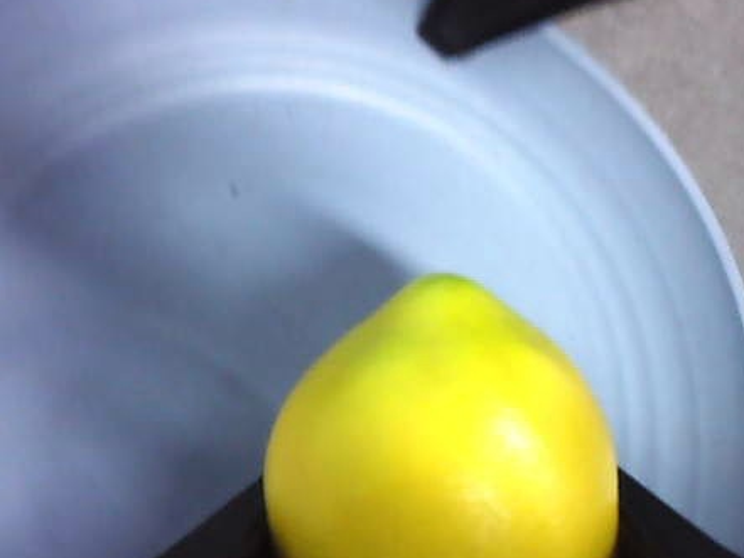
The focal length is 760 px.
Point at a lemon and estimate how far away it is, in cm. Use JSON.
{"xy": [442, 469], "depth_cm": 10.0}
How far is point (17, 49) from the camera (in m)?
0.181
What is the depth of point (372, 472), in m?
0.102
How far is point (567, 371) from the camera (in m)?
0.118
